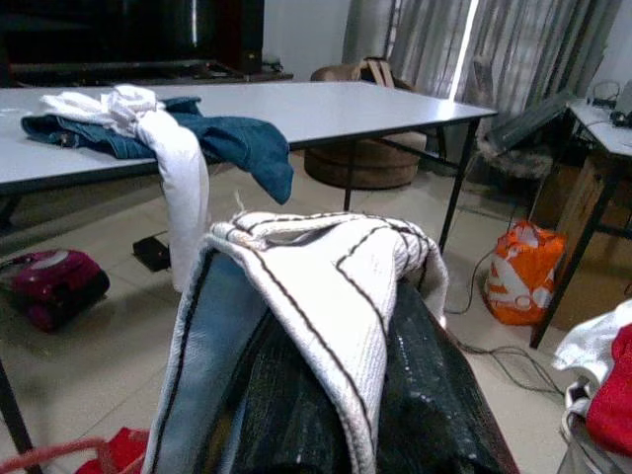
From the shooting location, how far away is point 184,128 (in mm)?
681

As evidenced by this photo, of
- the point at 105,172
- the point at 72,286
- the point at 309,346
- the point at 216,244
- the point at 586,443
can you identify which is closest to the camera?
the point at 309,346

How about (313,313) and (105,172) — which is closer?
(313,313)

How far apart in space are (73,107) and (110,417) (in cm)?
73.9

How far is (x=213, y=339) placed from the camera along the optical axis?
3.75 inches

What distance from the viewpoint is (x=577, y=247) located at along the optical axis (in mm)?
1197

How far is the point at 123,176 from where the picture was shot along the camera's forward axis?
0.633 meters

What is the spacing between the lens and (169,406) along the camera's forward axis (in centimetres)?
10.5

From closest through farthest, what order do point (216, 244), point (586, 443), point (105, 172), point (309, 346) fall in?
point (309, 346) → point (216, 244) → point (586, 443) → point (105, 172)

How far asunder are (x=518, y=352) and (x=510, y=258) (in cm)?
31.0

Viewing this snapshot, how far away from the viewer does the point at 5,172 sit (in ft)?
1.826

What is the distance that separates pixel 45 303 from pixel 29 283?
0.261ft

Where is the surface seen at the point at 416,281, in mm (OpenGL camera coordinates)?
(24, -12, -94)

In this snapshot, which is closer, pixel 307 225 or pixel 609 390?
pixel 307 225

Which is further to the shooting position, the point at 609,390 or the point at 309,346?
the point at 609,390

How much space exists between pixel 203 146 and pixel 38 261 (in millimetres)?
915

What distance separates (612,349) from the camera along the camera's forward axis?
35.0cm

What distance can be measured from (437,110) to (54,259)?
1.357 metres

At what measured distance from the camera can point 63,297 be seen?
1.228 metres

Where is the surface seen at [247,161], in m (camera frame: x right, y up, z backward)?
(-0.126, 0.131, -0.727)

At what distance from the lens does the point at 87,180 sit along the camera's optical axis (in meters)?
0.596

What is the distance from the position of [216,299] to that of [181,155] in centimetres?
61.3

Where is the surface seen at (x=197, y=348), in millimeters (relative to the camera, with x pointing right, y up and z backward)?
(-29, -29, -98)
